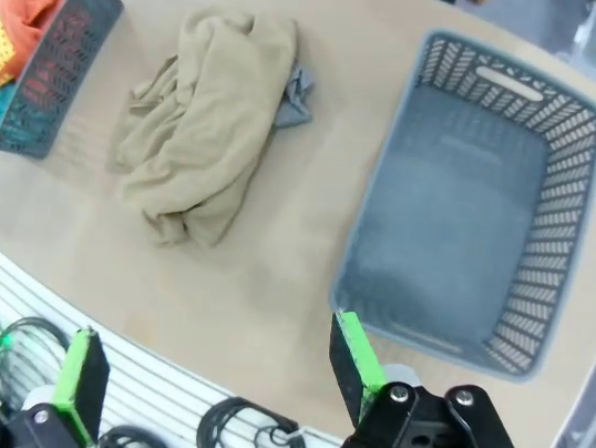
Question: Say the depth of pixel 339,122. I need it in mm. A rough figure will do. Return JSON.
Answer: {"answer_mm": 483}

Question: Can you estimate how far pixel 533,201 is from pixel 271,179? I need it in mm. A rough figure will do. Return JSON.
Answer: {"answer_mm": 329}

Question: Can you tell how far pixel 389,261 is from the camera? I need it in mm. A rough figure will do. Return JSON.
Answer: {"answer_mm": 462}

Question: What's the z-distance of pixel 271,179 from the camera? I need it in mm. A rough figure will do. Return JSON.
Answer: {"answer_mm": 487}

